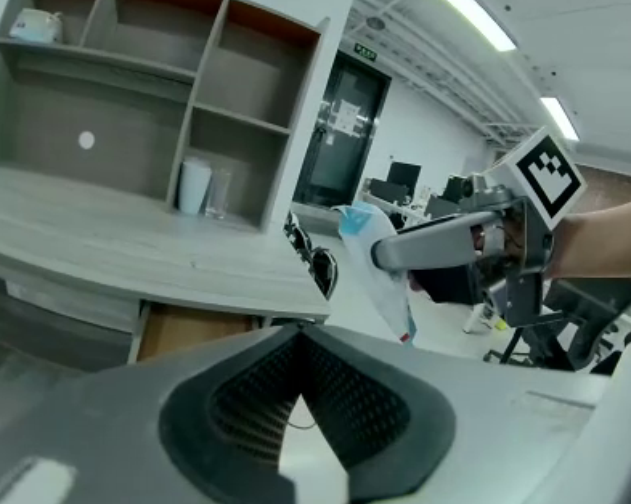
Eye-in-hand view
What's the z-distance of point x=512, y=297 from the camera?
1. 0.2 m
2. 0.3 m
1
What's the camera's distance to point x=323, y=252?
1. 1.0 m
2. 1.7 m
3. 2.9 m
2
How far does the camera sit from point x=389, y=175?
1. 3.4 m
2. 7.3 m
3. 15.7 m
1
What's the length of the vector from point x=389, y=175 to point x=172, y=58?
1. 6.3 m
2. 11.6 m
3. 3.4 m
3
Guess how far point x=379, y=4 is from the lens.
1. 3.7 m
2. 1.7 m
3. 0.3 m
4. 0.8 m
2
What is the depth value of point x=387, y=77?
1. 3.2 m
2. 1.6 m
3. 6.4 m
1
